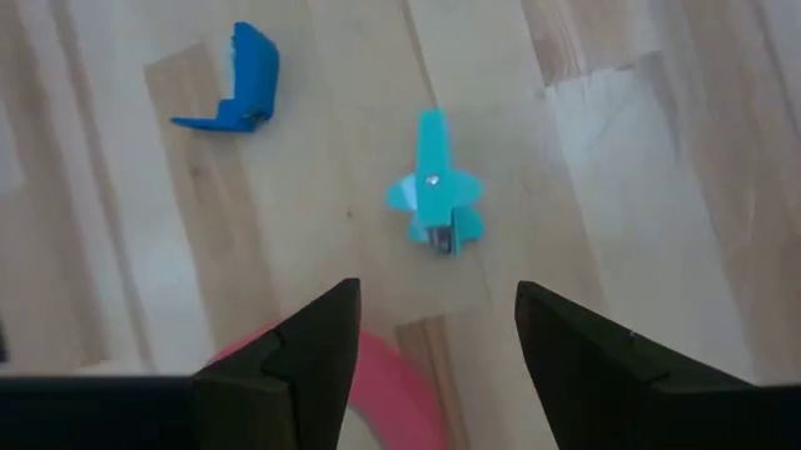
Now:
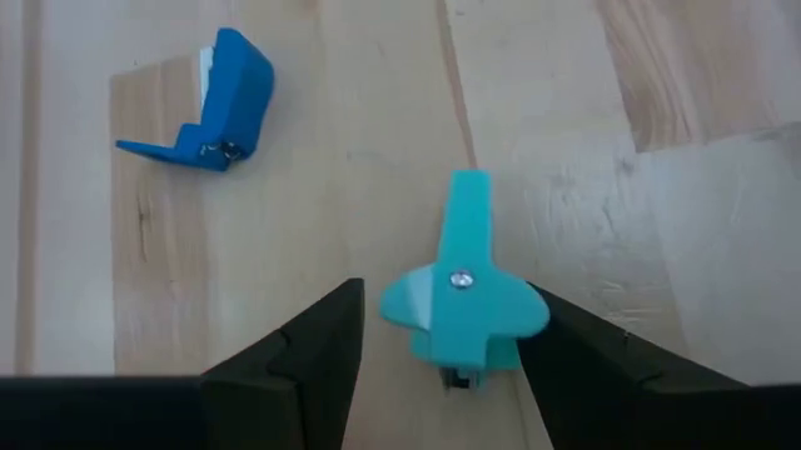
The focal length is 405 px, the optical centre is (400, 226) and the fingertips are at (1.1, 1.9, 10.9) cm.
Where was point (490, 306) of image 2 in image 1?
[451, 192]
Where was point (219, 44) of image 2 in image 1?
[237, 35]
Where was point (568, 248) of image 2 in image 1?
[503, 157]
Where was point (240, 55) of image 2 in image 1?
[255, 43]
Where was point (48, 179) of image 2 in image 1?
[113, 153]
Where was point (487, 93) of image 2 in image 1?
[439, 51]
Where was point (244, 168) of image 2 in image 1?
[267, 127]
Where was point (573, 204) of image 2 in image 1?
[505, 126]
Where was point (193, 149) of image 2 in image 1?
[232, 118]
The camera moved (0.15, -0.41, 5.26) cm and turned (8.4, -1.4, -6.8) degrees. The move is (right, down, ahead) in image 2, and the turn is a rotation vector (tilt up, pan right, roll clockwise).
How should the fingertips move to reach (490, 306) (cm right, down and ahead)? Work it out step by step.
Same point in image 1: (451, 192)
Lens distortion: small
Without the rotation = (451, 192) rotated by (-8.4, 1.4, 6.8) degrees = (461, 258)
Disparity in y = 258 - 306 = -48 px
Pixels from centre = 258 - 226 = 32 px
Depth = (focal length * move down - pixels from centre * move ahead) / disparity = (405 * (-0.41) - 32 * 5.26) / (-48) = (-166.05 - 168.32) / (-48) = -334.37 / (-48) = 7.0 cm
Right of the camera = (x - centre x) * depth / focal length = (490 - 400) * 7.0 / 405 = 1.6 cm
Down from the camera = (y - centre y) * depth / focal length = (306 - 226) * 7.0 / 405 = 1.4 cm
Offset = (right, down, depth) - fingertips = (1.6, 1.4, 7.0) - (1.1, 1.9, 10.9) = (0.5, -0.5, -3.9) cm
Between the fingers? no
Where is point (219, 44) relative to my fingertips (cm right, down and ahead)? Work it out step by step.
Same point in image 1: (237, 35)
Lens distortion: small
Without the rotation = (237, 35) rotated by (-8.4, 1.4, 6.8) degrees = (276, 89)
Disparity in x = 276 - 219 = 57 px
Pixels from centre = 276 - 400 = -124 px
Depth = (focal length * move right - pixels from centre * move ahead) / disparity = (405 * 0.15 - (-124) * 5.26) / 57 = (60.75 - (-652.24)) / 57 = 712.99 / 57 = 12.5 cm
Right of the camera = (x - centre x) * depth / focal length = (219 - 400) * 12.5 / 405 = -5.6 cm
Down from the camera = (y - centre y) * depth / focal length = (44 - 226) * 12.5 / 405 = -5.6 cm
Offset = (right, down, depth) - fingertips = (-5.6, -5.6, 12.5) - (1.1, 1.9, 10.9) = (-6.7, -7.5, 1.6) cm
Between the fingers? no
